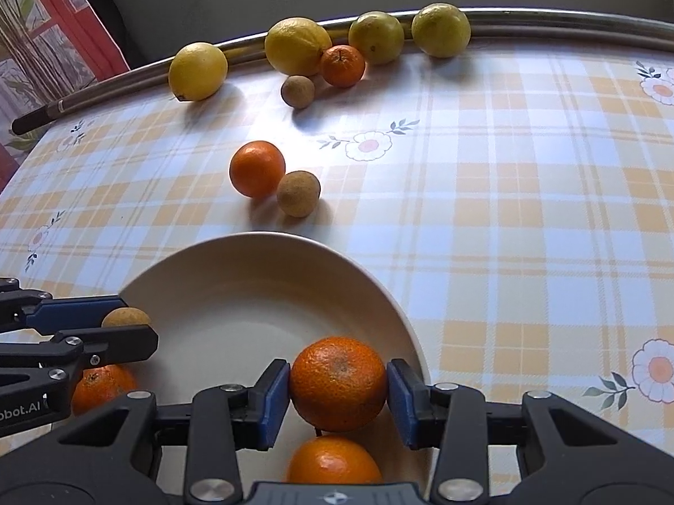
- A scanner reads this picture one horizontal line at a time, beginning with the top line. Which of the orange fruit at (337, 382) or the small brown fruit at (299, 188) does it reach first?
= the small brown fruit
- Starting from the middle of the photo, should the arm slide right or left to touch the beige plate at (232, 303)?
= left
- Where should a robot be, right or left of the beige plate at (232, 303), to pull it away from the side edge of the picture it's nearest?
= right
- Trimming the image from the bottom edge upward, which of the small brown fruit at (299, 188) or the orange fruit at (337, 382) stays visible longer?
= the small brown fruit
